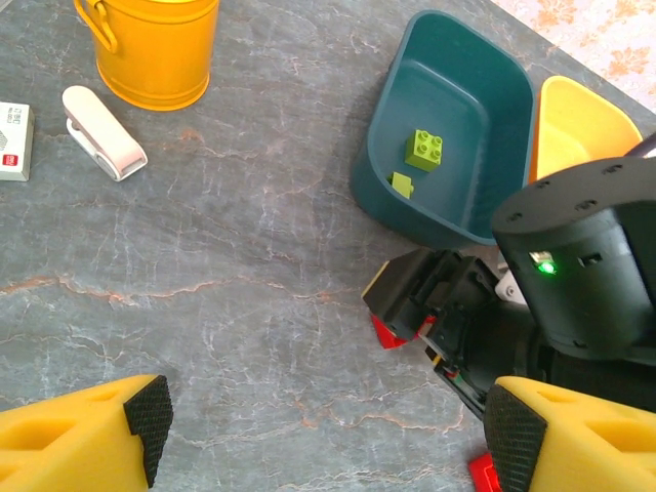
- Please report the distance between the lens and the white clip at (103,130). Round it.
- Approximately 29 cm.
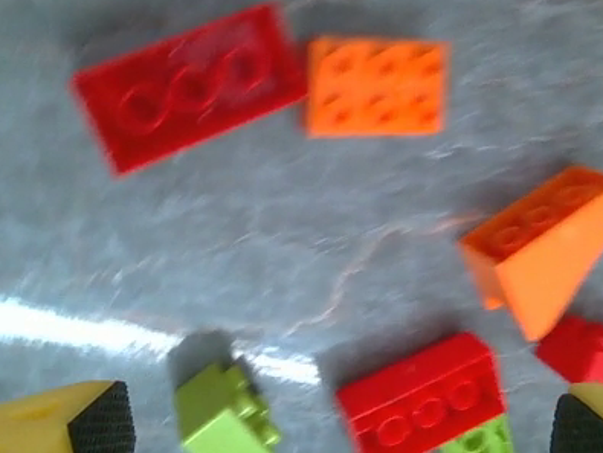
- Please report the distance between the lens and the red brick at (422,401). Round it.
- Approximately 24 cm.
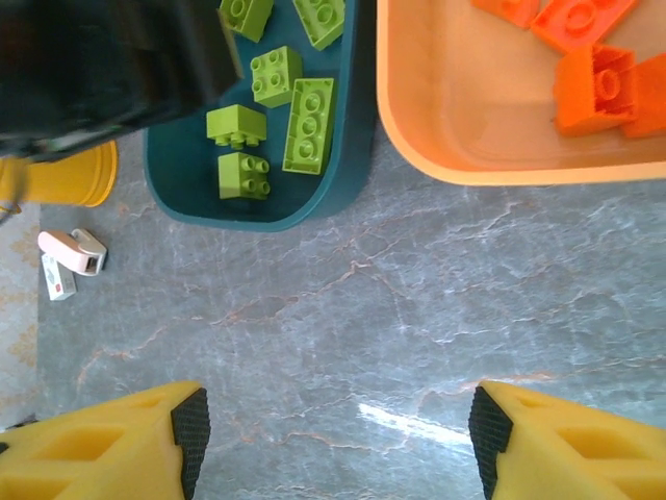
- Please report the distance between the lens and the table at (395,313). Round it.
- Approximately 27 cm.
